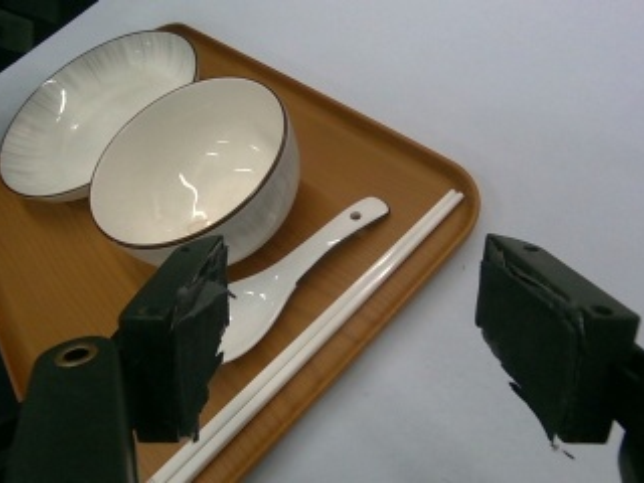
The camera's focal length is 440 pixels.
Camera-to-point [314, 47] range? In m, please. Just the number.
0.351

How do point [29, 325] and point [21, 206] compare, which is closer to the camera?
point [29, 325]

is point [129, 37] more distant from the lens than point [496, 250]
True or false?
true

camera to point [335, 443] distance pls
In m, please. Just the number.
0.198

Camera distance of point [99, 65]? In m, please. Just the number.
0.391

